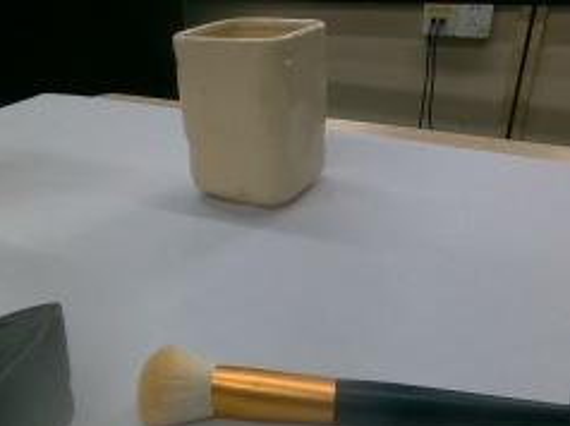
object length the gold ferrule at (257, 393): 1.8 inches
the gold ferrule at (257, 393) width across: 0.7 inches
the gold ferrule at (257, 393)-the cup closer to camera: the gold ferrule
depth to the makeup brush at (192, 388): 7.6 inches
